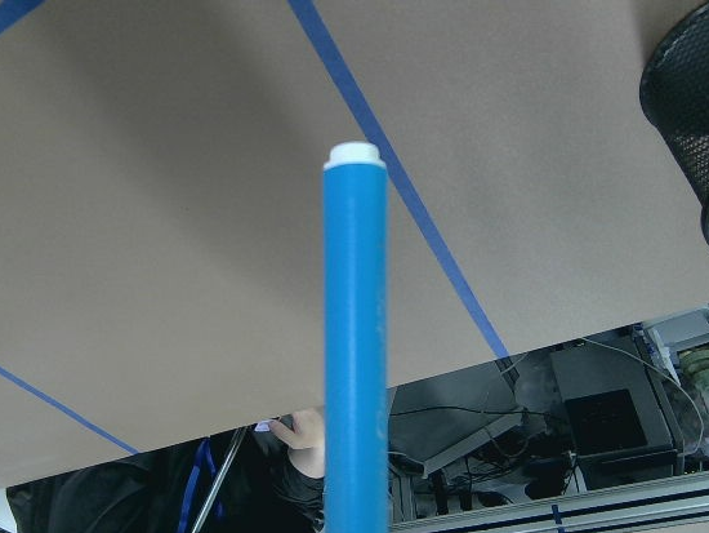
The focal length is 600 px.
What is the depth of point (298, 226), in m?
0.396
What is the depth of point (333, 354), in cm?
11.8
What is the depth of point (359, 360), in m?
0.115
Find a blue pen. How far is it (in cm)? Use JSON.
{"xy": [355, 363], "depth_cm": 11.6}
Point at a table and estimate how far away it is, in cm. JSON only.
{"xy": [124, 258], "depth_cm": 42.3}
